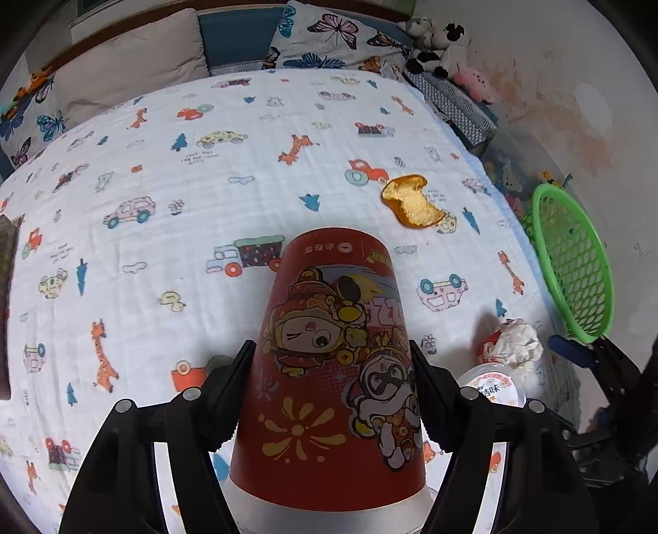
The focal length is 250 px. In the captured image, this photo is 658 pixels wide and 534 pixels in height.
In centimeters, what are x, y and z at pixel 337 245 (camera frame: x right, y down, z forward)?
(0.4, -1.4, 10.0)

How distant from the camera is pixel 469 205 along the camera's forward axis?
0.242 meters

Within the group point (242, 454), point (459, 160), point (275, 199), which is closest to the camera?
point (242, 454)

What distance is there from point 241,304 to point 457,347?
161 millimetres

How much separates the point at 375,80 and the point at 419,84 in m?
0.804

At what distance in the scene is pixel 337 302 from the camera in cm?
8.5

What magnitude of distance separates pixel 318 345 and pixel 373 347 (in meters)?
0.017

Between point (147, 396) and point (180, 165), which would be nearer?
point (147, 396)

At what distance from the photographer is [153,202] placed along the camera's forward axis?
167mm

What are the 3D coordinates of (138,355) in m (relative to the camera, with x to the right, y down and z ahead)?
(-0.123, 0.049, 0.125)

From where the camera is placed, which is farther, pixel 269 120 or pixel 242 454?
pixel 269 120

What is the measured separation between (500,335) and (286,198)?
192 mm

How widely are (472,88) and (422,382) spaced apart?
1.214 m

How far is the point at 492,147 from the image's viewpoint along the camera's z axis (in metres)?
0.648

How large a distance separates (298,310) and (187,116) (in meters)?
0.282

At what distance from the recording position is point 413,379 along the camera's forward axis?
0.080m

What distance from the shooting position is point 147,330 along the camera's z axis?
133mm

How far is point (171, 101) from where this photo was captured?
223 millimetres

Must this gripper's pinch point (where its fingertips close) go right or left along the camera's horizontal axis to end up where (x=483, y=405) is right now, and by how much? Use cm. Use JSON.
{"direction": "right", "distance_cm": 5.0}

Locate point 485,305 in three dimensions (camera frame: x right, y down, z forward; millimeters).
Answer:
(141, 23, 195)

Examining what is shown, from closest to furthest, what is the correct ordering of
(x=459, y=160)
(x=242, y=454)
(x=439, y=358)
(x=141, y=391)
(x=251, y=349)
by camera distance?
(x=242, y=454) → (x=251, y=349) → (x=141, y=391) → (x=439, y=358) → (x=459, y=160)

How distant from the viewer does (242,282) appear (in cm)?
15.9

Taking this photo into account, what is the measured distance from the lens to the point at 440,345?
0.171 metres

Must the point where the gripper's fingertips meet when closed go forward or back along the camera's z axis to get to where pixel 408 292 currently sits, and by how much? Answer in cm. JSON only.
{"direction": "forward", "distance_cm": 5.2}

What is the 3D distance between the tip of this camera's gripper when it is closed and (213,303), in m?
0.078

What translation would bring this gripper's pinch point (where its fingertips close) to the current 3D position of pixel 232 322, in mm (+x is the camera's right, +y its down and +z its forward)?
(-59, -8, 18)

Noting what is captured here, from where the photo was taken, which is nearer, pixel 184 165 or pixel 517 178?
pixel 184 165
